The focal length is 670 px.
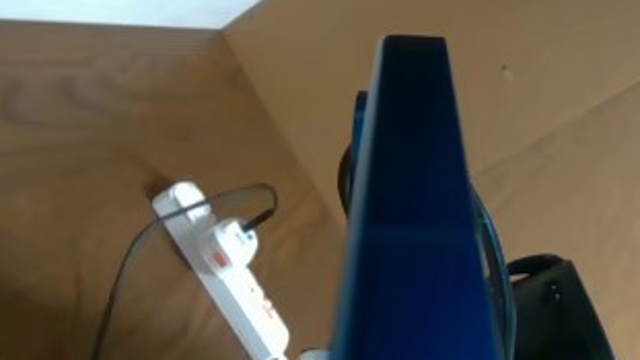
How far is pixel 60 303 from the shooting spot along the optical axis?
1.748 feet

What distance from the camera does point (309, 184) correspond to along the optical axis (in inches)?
43.73

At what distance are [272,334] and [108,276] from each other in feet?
0.647

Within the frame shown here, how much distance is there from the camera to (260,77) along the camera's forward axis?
1.101 meters

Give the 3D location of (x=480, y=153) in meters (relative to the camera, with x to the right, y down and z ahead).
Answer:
(0.250, -0.042, 1.017)

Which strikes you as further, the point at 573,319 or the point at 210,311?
the point at 210,311

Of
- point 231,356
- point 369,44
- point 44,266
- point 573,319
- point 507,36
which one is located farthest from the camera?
point 369,44

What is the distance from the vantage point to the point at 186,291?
67.5 cm

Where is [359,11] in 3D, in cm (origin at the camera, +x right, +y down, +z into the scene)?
(6.2, -26.0, 102.2)

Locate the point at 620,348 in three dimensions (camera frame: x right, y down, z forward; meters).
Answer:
(0.472, 0.265, 1.011)

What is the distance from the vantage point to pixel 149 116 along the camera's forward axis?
31.01 inches

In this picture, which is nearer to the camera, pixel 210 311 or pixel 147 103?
pixel 210 311

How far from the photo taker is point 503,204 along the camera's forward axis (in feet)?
3.358

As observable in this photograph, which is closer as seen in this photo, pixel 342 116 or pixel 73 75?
pixel 73 75

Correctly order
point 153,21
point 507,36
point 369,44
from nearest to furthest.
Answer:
point 153,21
point 507,36
point 369,44

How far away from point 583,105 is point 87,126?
678mm

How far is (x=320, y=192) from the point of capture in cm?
111.8

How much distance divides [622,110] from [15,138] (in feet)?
2.578

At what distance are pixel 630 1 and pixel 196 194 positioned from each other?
0.656 meters

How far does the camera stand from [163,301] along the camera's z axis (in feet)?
2.095

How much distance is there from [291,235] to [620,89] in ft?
1.710

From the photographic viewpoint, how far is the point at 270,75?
3.589ft

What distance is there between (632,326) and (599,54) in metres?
0.423
